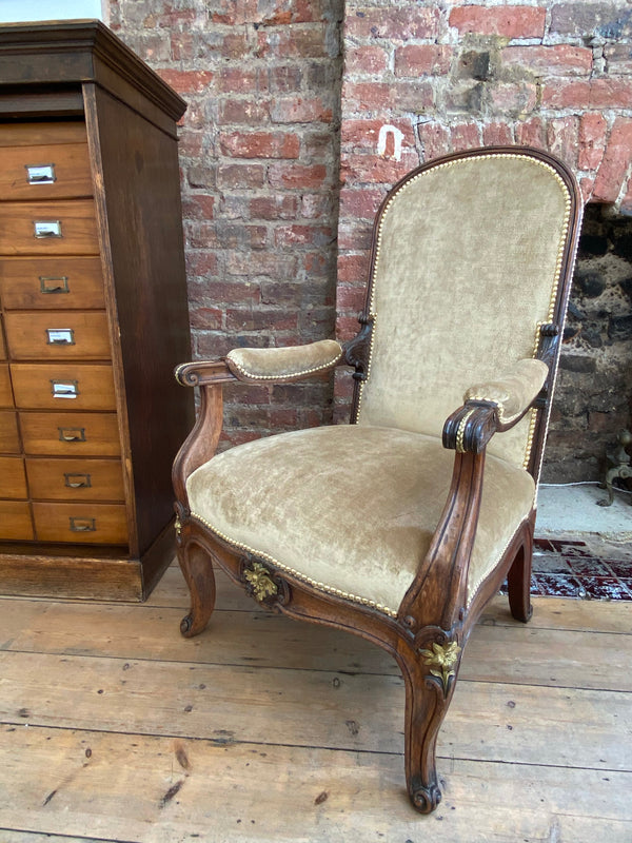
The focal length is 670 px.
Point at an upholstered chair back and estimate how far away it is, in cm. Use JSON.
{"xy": [461, 287], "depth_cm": 150.3}
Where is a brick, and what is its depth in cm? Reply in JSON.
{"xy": [394, 22], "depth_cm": 166.2}
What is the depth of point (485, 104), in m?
1.701
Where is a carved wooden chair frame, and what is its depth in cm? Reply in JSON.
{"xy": [436, 573], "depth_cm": 105.1}
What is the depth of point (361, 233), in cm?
182.4
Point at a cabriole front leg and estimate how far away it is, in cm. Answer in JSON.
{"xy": [428, 714], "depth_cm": 110.4}
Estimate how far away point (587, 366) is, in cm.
219.4
